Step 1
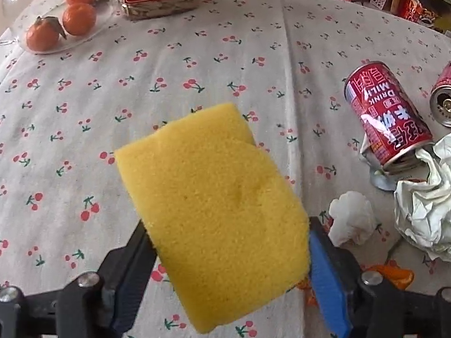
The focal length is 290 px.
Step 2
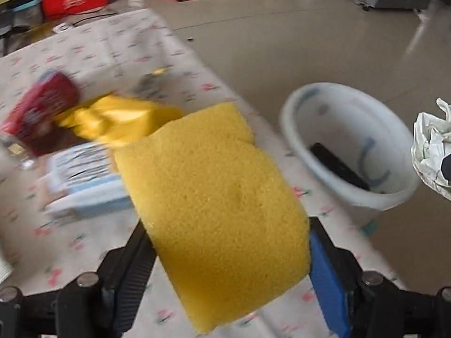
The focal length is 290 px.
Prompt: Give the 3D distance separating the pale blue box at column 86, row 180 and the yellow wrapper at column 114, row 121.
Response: Around 2.0 inches.

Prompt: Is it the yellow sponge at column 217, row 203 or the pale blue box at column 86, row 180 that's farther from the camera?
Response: The pale blue box.

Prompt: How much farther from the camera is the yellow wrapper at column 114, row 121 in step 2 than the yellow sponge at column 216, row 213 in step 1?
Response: 4.2 inches.

